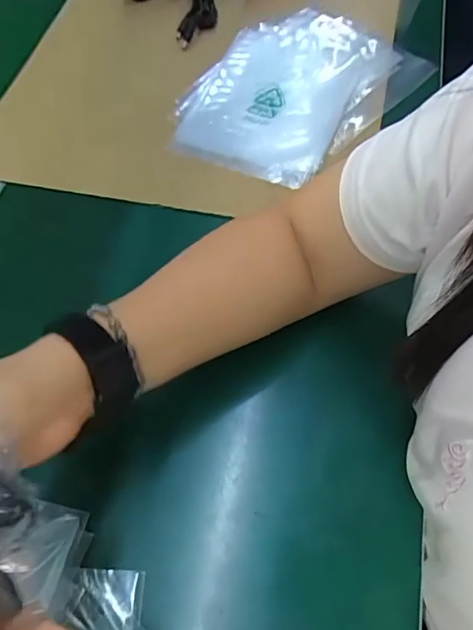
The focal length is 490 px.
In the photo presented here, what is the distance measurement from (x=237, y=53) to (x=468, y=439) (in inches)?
19.02

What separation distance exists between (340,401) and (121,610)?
0.206m

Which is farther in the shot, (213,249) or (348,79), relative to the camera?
(348,79)

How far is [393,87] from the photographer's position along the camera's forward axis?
1.769ft

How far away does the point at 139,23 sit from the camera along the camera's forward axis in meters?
0.629

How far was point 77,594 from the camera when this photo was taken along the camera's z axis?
29.8cm

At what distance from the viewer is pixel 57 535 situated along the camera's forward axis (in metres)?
0.249

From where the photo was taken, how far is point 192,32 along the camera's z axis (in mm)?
602

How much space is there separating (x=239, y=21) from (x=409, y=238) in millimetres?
506

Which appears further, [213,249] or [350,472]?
[350,472]

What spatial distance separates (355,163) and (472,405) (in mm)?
153

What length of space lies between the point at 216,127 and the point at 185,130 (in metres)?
0.030

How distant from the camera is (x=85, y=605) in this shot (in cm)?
29.4

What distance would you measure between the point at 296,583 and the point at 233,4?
0.635 metres

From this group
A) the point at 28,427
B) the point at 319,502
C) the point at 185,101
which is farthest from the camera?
the point at 185,101

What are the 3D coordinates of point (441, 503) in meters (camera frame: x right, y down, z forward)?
(0.103, 0.095, 0.234)

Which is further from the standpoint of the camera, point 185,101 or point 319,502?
point 185,101

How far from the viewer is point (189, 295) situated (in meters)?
0.319

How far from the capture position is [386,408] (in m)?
0.370

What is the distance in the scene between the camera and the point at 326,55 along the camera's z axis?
58.6 cm

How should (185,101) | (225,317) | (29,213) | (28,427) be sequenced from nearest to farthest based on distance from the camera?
(28,427) → (225,317) → (29,213) → (185,101)

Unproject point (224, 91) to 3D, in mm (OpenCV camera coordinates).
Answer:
(-11, -228, 531)

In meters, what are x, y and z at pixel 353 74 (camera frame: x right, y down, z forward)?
(0.126, -0.253, 0.544)
